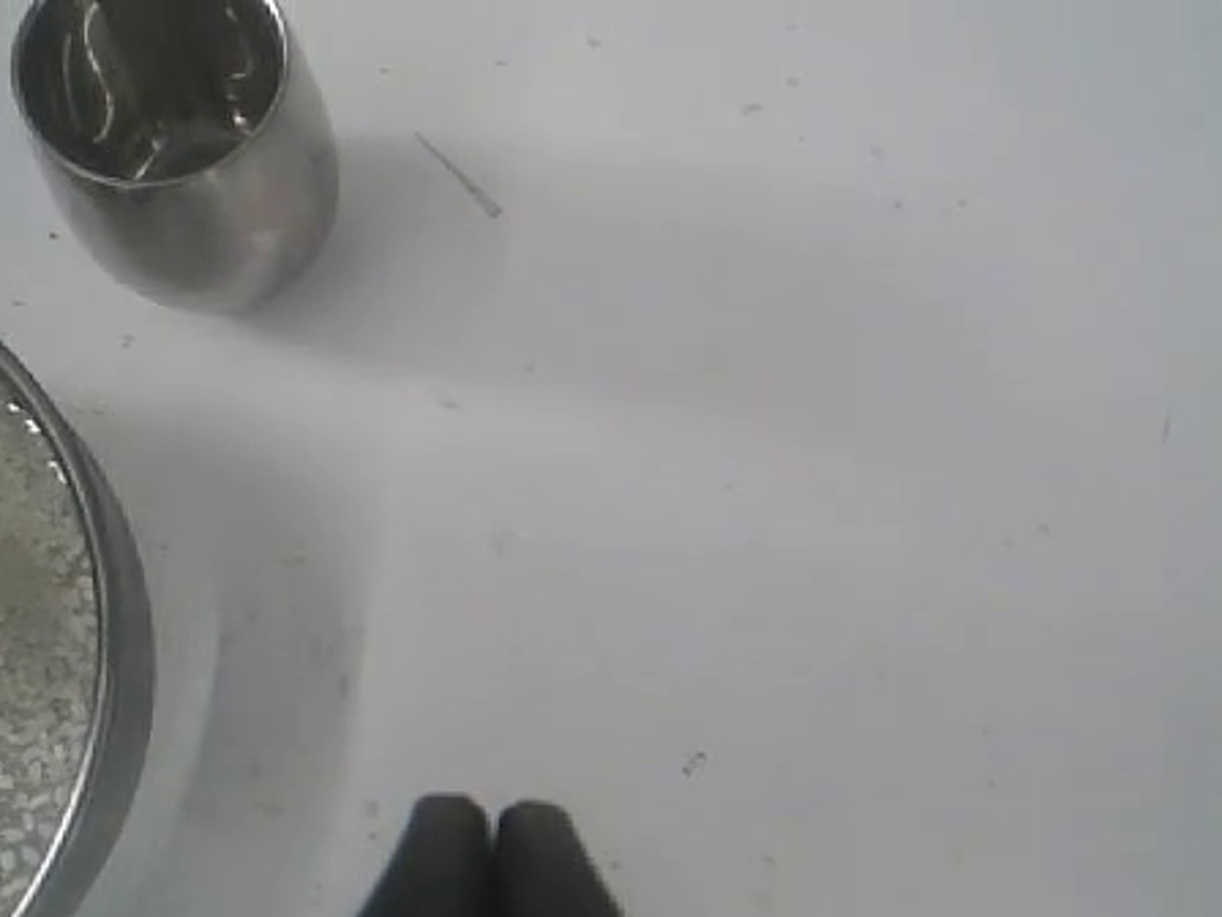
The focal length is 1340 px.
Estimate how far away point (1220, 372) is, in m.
0.396
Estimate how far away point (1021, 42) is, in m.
0.433
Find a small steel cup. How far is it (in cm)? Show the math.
Position in the image: (175, 121)
Opposite edges: (39, 155), (334, 155)
Apparent size = 334 - 39 = 295 px
Actual size ~ 8.3 cm
Depth = focal length * actual size / apparent size = 1340 * 8.3 / 295 = 37.7 cm
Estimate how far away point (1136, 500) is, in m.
0.386
